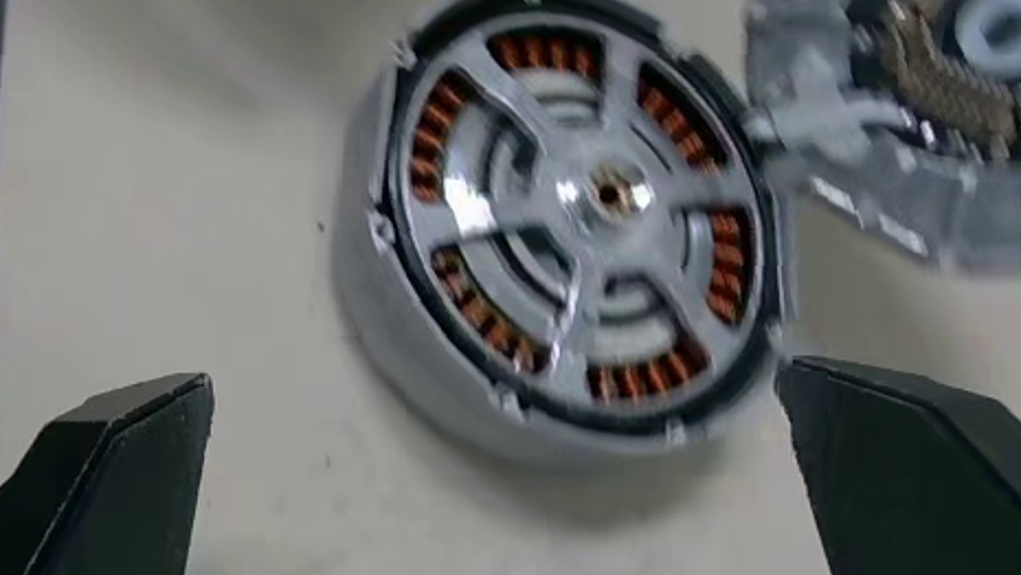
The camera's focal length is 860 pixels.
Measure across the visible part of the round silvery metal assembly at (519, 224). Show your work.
Real span ≈ 8.7 cm
Endpoints: (339, 224), (780, 224)
Span in the image = 780 - 339 = 441 px
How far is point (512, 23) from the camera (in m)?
0.164
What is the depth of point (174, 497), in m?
0.090
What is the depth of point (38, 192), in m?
0.152
